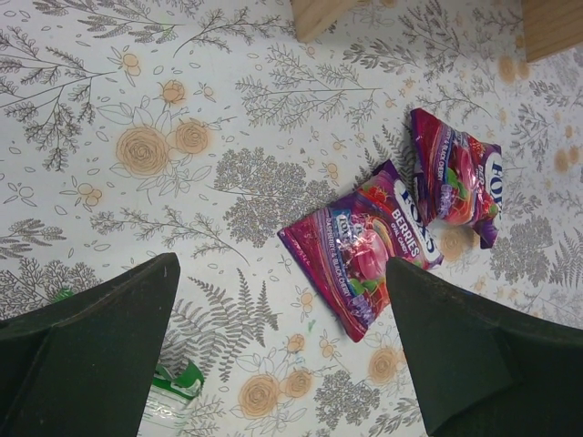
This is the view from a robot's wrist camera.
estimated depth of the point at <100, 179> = 0.27 m
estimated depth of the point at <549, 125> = 0.54 m
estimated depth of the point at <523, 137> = 0.51 m
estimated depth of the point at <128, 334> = 0.10 m
